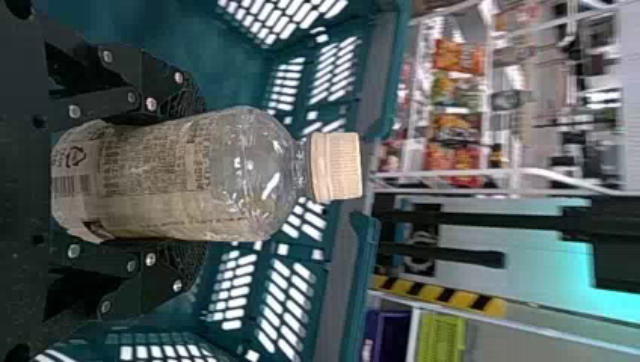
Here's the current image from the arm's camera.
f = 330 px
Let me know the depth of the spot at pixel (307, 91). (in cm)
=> 44.4 cm
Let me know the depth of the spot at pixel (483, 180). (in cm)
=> 131.3 cm
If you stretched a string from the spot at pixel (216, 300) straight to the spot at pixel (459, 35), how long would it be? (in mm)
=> 2685 mm
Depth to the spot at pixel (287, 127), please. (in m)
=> 0.450 m
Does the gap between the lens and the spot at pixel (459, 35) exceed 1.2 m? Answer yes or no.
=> yes
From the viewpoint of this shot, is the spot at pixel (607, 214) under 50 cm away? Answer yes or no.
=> no
